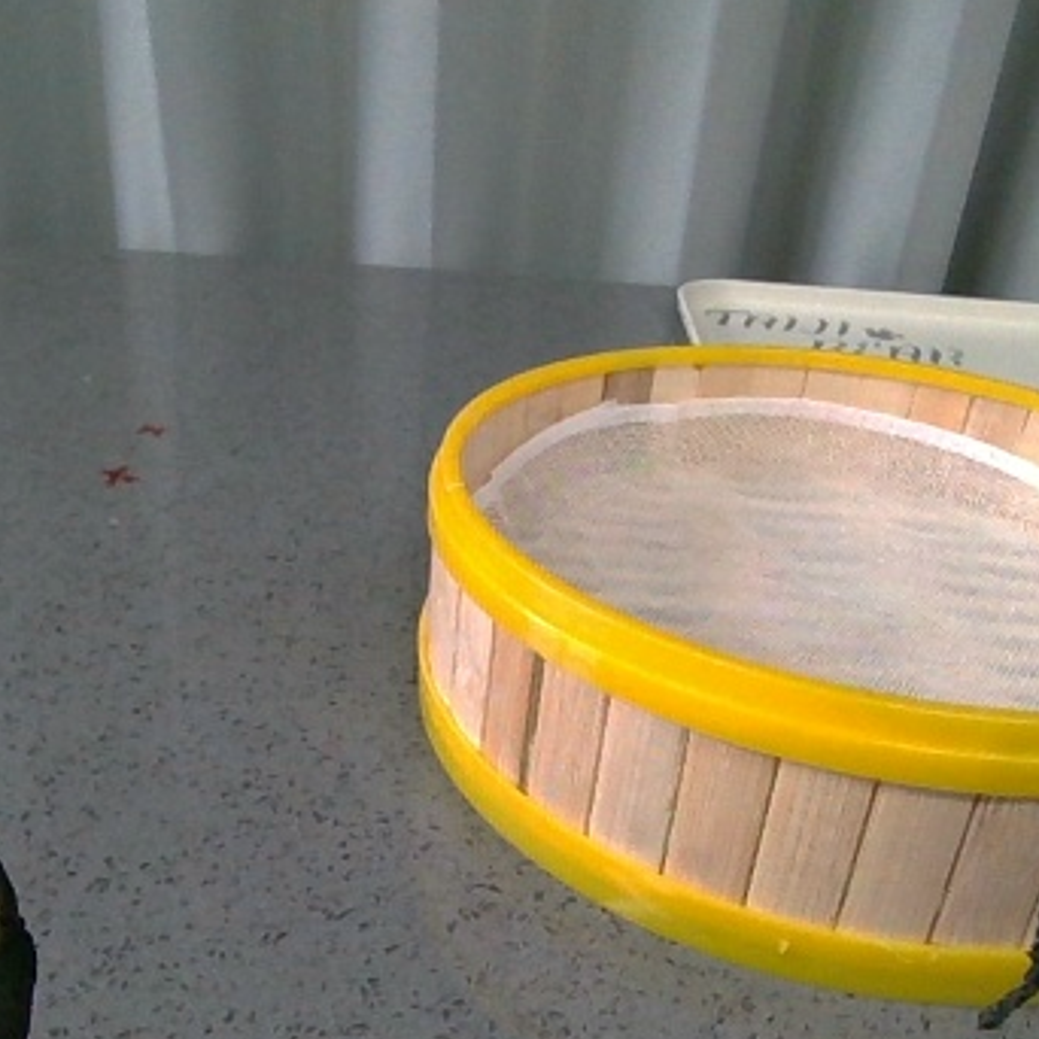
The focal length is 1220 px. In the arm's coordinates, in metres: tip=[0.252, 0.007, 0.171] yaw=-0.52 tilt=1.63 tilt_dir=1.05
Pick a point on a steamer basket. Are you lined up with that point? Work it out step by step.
Steamer basket: pixel (876, 733)
Where the gripper would land if it went straight down: below the image
Gap right in the image ≈ 0.075 m
Gap up in the image ≈ 0.105 m
Image right, in the arm's axes = (cos(yaw), sin(yaw)) = (cos(-0.52), sin(-0.52)) = (0.868, -0.497)
Image up, in the arm's axes = (-sin(yaw), cos(yaw)) = (0.497, 0.868)
Move = gap right · image right + gap up · image up = 0.075 · (0.868, -0.497) + 0.105 · (0.497, 0.868) = (0.117, 0.054) m
Goal = tip + move = (0.252, 0.007) + (0.117, 0.054) = (0.369, 0.061) m
Distance to move = √(0.117² + 0.054²) = 0.129 m
Lined up (within 0.02 m)? 0.129 ≥ 0.02, so no
